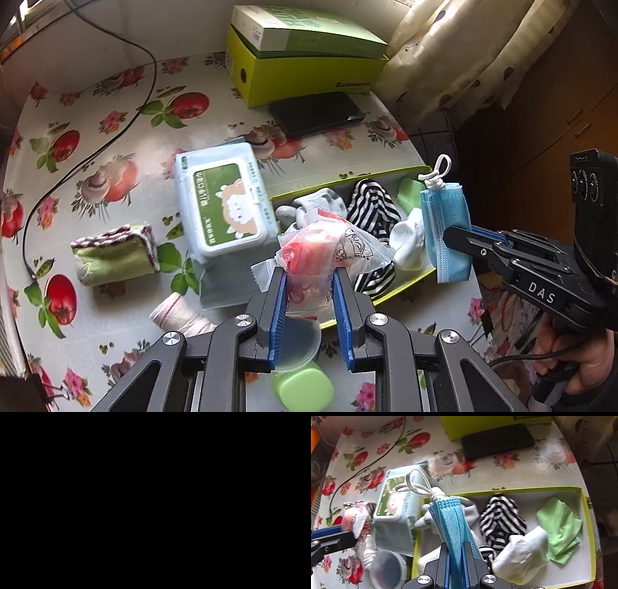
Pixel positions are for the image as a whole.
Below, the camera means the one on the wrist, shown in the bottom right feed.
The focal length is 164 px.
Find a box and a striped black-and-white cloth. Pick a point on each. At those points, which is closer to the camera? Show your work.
Box: pixel (587, 507), depth: about 19.4 cm
Striped black-and-white cloth: pixel (500, 521), depth: about 23.4 cm
Compare the depths: 19.4 < 23.4
Closer to the camera: box
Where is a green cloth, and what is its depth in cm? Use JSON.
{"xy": [560, 531], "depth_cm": 21.2}
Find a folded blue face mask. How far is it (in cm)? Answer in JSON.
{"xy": [454, 526], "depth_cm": 11.5}
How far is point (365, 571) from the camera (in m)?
0.31
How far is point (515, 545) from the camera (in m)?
0.19
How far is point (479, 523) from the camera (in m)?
0.27
